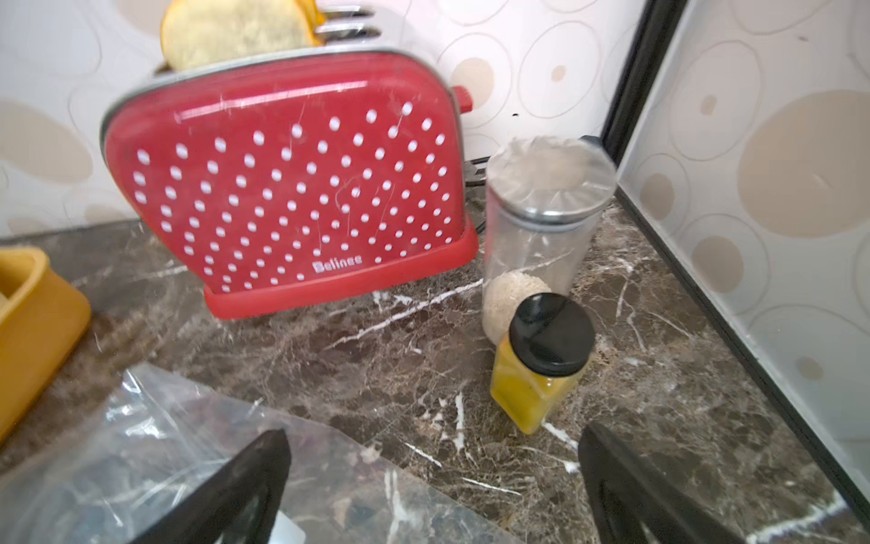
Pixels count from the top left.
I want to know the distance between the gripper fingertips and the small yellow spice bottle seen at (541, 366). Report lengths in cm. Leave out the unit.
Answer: 8.3
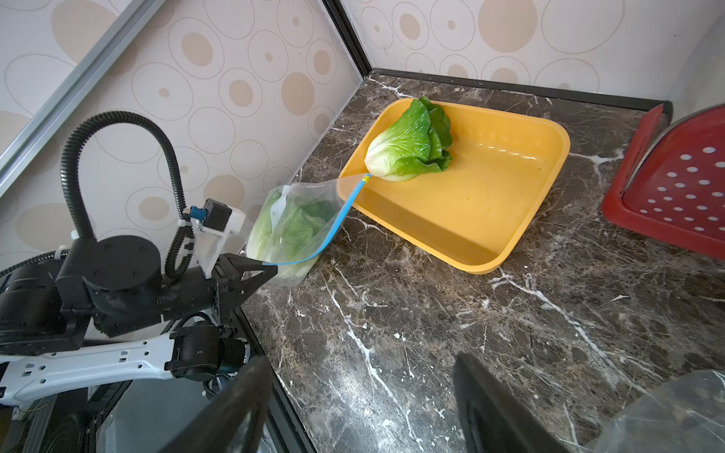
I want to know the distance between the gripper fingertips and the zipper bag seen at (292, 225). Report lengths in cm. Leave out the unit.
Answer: 43.5
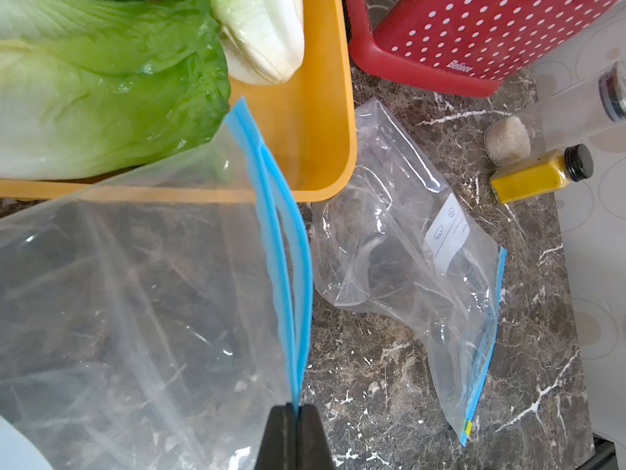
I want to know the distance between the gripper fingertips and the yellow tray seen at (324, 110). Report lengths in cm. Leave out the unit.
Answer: 25.7
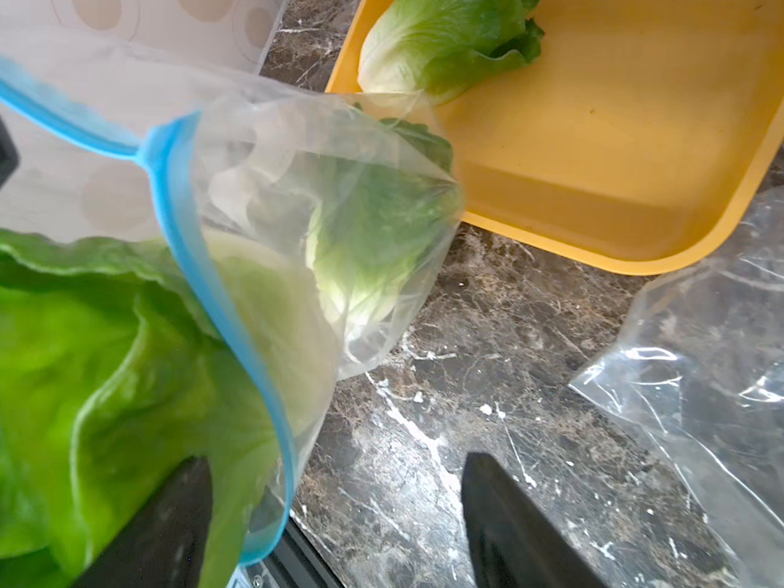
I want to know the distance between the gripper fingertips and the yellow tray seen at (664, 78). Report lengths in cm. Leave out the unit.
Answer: 38.2
